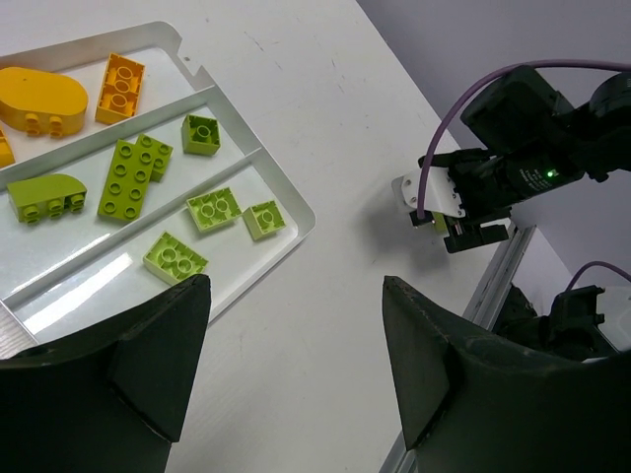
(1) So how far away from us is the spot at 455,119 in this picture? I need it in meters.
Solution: 0.734 meters
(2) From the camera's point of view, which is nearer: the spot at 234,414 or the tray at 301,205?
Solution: the spot at 234,414
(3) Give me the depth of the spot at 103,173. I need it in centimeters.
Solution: 34.2 centimeters
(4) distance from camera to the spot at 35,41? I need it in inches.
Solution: 13.7 inches
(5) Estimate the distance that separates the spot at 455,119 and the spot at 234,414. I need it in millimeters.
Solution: 649 millimeters
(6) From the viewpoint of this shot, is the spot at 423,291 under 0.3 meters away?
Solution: nope
